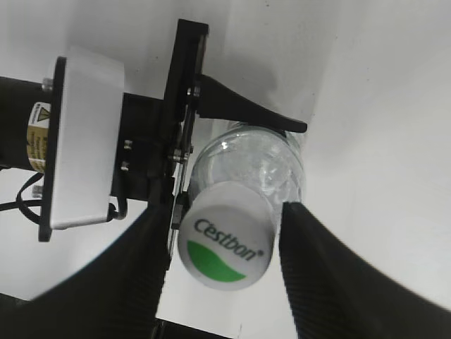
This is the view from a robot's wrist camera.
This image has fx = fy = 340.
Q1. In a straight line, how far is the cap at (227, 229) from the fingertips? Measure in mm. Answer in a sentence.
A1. It's 13 millimeters.

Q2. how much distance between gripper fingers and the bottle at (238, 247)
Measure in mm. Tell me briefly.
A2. Around 13 millimeters, I'd say.

